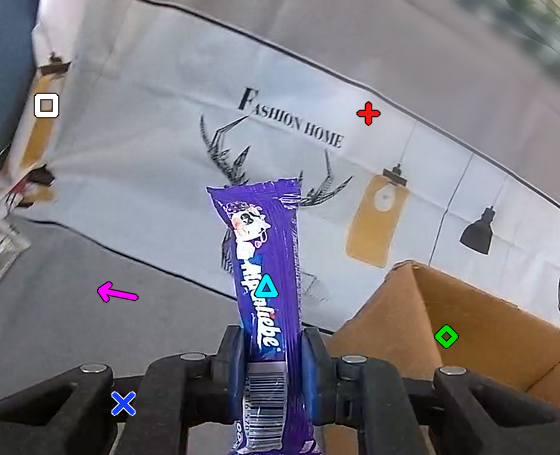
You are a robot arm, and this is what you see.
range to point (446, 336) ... 40.5 cm
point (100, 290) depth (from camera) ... 34.9 cm
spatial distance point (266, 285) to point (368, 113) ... 43.7 cm
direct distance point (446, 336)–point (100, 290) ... 31.5 cm
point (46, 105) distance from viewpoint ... 36.6 cm
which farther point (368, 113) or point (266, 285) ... point (368, 113)
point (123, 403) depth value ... 8.7 cm
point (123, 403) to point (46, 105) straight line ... 36.3 cm
